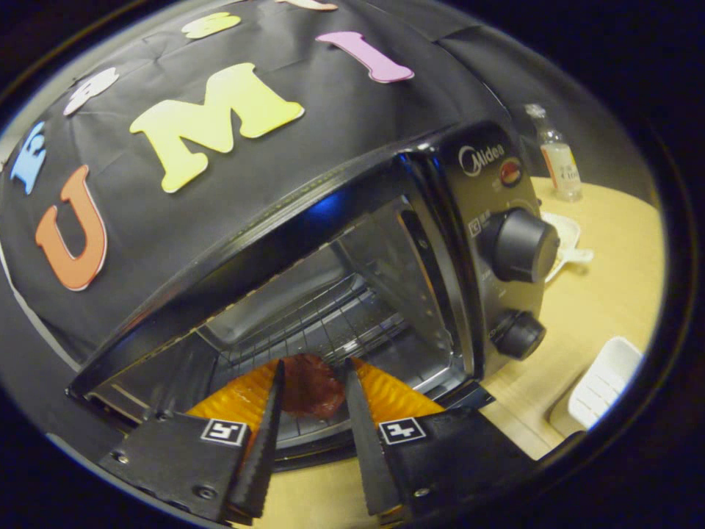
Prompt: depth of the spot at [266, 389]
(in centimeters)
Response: 10.0 centimeters

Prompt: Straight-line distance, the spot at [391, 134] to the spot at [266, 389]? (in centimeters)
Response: 58.3 centimeters

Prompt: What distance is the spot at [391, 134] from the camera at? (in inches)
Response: 18.6 inches

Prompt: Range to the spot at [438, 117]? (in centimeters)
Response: 50.0 centimeters

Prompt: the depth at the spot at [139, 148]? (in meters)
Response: 0.295 meters

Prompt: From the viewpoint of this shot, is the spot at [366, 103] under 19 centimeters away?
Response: no

